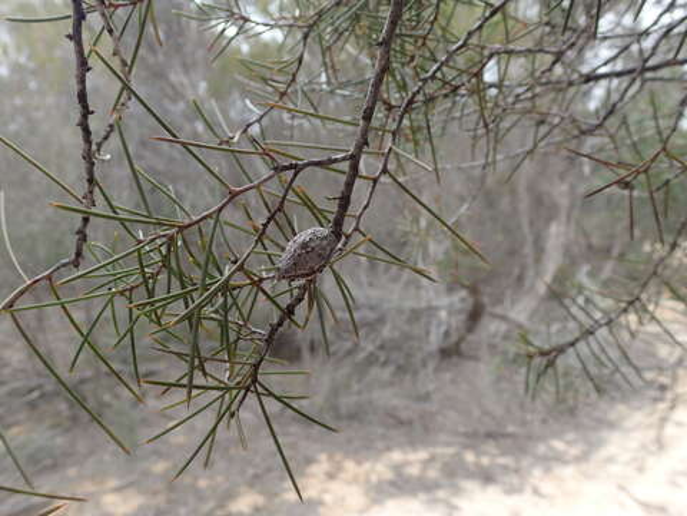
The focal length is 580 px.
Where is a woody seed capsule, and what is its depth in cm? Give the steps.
Position in the image: (307, 254)
Endpoints: (276, 278), (331, 232)
Size in the image = sqrt((331 - 276)**2 + (278 - 232)**2) = 72 px
Physical size ~ 2.3 cm
Distance from the camera = focal length * physical size / size in the image = 580 * 2.3 / 72 = 18.5 cm
